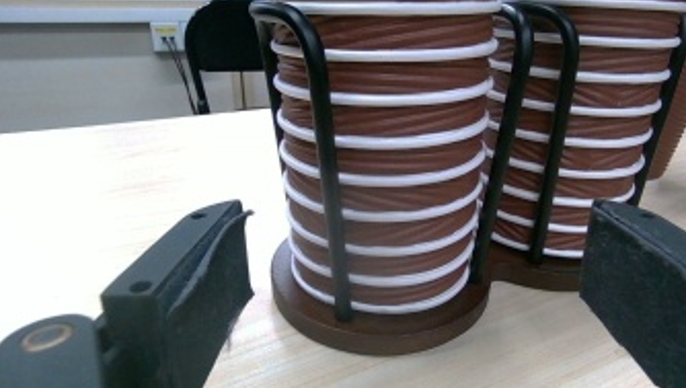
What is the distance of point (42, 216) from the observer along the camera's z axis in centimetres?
28.9

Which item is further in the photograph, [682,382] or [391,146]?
[391,146]

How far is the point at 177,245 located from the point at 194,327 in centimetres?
1.5

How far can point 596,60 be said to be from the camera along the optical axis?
0.176 metres

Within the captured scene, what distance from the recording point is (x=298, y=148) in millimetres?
169

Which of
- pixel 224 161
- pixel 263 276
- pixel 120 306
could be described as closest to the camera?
pixel 120 306

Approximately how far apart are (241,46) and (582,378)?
1016mm

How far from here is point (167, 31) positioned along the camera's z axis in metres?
1.376

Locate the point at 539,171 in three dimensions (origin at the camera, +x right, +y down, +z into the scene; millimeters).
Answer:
(91, -10, 200)

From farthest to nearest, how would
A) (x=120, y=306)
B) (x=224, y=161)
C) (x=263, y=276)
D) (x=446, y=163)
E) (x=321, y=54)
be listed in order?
(x=224, y=161) → (x=263, y=276) → (x=446, y=163) → (x=321, y=54) → (x=120, y=306)

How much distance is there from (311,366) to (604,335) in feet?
0.412

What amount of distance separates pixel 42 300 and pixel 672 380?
0.240 metres

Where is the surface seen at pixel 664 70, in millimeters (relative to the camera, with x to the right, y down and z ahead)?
(140, -54, 185)

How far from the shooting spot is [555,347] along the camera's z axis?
17.9cm

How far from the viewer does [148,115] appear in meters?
1.476

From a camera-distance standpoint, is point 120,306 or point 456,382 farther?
point 456,382

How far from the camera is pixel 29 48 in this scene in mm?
1302

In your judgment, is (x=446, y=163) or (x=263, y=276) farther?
(x=263, y=276)

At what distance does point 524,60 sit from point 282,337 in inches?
5.74

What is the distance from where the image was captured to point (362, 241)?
16.7cm

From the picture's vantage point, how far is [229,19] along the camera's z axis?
3.233 ft

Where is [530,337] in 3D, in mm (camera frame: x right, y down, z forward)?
(80, 61, 185)

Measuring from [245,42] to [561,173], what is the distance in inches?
37.62
